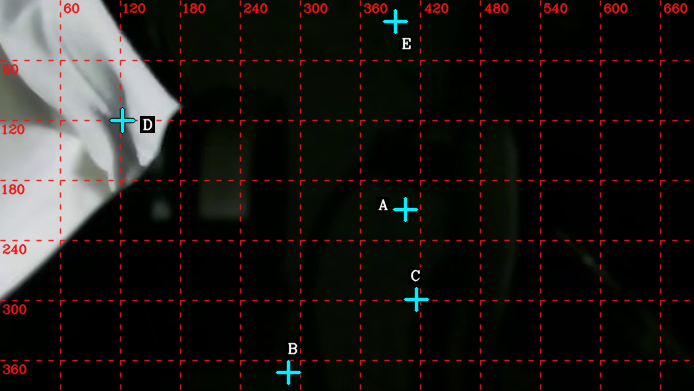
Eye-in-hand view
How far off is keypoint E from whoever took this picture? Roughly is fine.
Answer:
9 inches.
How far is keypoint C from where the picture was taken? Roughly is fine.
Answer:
9 inches.
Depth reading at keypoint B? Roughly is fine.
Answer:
10 inches.
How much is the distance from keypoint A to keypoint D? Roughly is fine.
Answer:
4 inches.
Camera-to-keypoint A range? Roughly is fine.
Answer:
9 inches.
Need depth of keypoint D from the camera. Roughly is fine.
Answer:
10 inches.
